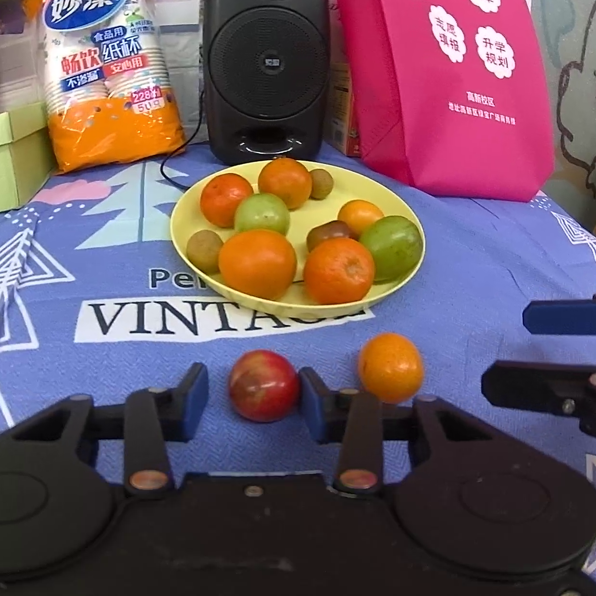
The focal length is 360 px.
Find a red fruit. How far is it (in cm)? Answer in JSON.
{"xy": [264, 385], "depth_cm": 13.6}
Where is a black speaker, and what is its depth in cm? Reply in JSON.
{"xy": [266, 63], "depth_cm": 29.6}
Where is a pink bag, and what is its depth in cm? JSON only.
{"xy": [446, 77], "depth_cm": 28.8}
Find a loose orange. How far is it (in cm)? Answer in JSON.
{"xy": [391, 368], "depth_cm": 14.7}
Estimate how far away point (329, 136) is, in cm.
42.4
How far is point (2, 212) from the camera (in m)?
0.282
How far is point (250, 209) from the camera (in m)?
0.220
